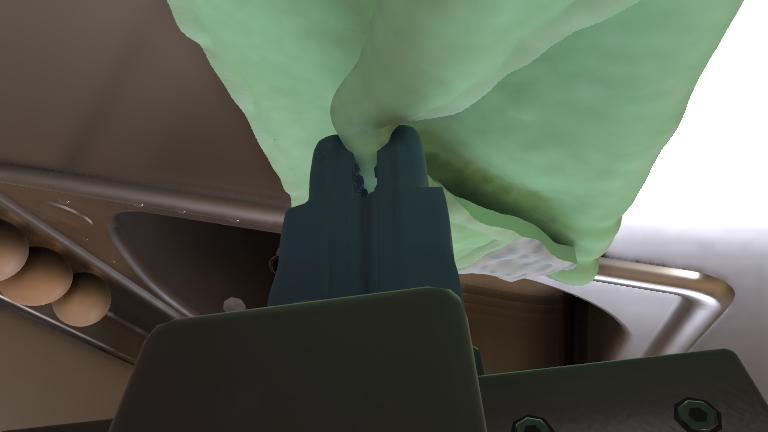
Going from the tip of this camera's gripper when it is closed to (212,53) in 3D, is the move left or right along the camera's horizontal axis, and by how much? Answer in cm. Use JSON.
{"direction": "left", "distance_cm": 4.6}

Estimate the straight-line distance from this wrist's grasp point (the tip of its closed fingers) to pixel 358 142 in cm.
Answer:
2.1

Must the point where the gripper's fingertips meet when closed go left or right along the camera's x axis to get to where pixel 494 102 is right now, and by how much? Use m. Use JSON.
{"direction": "right", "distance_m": 0.029}

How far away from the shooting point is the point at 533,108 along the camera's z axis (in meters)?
0.139

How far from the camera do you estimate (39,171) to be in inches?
12.22

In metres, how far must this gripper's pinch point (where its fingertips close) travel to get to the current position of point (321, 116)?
0.039

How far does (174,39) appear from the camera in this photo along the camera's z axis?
0.586 ft

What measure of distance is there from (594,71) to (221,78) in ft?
0.356

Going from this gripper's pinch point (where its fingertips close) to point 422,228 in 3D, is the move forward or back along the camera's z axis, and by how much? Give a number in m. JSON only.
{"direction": "back", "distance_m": 0.044}

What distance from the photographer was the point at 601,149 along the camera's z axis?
5.58 inches

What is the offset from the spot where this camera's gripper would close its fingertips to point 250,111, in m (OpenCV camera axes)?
(-0.040, -0.023, 0.033)

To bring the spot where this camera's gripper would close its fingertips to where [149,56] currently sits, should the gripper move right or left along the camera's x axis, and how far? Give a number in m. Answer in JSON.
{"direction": "left", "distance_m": 0.072}

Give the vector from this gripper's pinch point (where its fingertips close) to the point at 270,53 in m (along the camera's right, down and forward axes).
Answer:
(-0.029, -0.034, 0.006)

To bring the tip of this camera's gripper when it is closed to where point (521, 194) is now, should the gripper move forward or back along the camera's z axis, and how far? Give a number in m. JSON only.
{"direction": "forward", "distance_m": 0.025}

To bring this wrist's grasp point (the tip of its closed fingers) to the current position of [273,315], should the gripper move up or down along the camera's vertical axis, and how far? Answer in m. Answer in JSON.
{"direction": "down", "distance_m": 0.020}

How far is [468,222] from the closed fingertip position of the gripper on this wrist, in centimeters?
3.3

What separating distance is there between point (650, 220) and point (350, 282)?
0.133m

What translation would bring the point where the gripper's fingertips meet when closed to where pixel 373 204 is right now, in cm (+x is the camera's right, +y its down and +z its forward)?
(0.0, 0.8, -3.4)

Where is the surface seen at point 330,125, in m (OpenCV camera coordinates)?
(-0.017, -0.029, 0.190)
